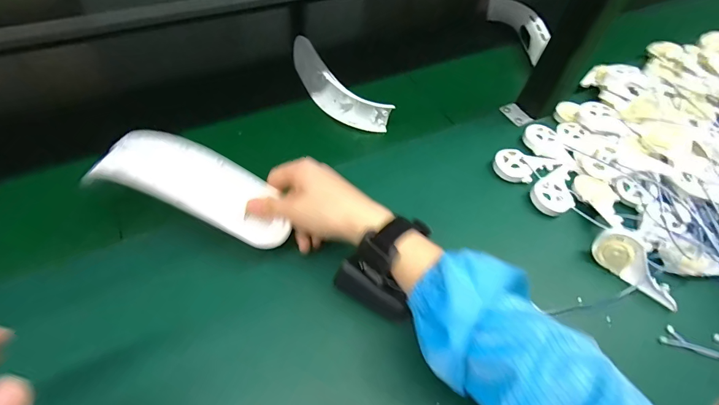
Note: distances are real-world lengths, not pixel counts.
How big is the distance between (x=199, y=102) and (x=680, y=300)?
1.198 m

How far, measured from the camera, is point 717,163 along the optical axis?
466 millimetres

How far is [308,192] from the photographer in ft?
1.107

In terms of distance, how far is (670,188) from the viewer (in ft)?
1.441

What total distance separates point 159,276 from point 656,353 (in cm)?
48.1

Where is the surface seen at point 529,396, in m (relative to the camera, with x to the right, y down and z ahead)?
(0.104, 0.119, 0.232)

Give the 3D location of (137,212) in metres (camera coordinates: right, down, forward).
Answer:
(-0.230, 0.011, 0.393)

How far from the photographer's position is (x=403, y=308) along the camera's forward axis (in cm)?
32.9

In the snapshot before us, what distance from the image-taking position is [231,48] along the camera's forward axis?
3.667 feet

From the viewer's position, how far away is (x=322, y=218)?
326mm

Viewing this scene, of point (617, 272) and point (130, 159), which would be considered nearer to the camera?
point (130, 159)

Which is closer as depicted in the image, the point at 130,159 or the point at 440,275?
the point at 440,275

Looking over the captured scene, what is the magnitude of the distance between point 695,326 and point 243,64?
3.918 ft

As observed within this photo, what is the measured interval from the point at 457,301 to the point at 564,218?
0.259 meters

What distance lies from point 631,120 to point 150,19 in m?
0.751

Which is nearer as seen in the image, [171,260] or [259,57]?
[171,260]

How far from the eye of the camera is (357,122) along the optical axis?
0.515 meters

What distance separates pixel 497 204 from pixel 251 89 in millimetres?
997

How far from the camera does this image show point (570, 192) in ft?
1.488

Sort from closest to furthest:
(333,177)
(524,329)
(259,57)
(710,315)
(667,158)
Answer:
(524,329)
(333,177)
(710,315)
(667,158)
(259,57)

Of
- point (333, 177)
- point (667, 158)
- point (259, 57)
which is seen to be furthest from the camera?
point (259, 57)

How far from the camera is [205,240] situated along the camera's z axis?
37.5 centimetres

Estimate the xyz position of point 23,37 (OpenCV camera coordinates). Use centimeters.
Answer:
(-48.8, -24.0, 54.9)
